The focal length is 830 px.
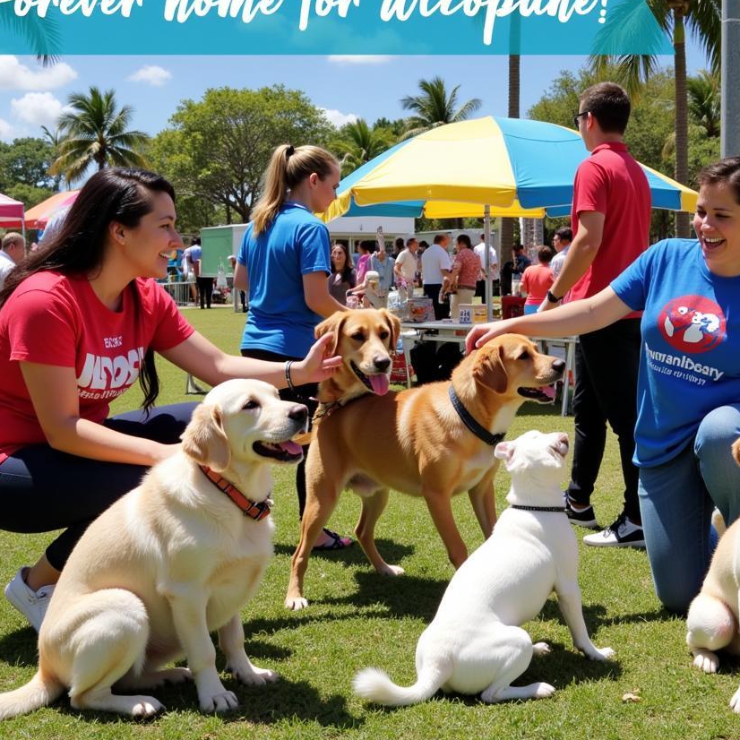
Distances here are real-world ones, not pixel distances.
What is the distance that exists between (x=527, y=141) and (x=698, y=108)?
48.7m

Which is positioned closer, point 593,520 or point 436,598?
point 436,598

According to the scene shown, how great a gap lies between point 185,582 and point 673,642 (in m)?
2.16

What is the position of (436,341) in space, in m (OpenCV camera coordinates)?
(0.99, -0.42, 12.26)

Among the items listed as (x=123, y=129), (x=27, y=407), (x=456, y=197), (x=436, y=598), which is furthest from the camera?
(x=123, y=129)

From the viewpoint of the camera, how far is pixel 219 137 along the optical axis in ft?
193

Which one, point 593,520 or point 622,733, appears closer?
point 622,733

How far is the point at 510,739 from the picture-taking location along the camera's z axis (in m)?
2.84

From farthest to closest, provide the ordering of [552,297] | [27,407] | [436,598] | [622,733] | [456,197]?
[456,197], [552,297], [436,598], [27,407], [622,733]

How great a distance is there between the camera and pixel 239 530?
124 inches

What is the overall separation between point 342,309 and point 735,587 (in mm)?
2585

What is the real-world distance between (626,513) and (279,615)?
2.33 meters

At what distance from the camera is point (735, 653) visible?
3452 millimetres

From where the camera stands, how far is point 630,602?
420 centimetres

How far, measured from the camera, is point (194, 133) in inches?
2318

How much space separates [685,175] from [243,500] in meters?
19.5

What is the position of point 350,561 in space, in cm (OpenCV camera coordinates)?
(-12, 118, 510)

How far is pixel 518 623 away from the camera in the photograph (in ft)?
10.7

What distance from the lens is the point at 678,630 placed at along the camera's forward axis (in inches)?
149

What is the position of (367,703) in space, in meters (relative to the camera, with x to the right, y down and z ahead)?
(-0.01, 1.28, 3.18)

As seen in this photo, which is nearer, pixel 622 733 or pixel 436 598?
pixel 622 733

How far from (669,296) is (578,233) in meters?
1.41

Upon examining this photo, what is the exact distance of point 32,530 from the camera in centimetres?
384
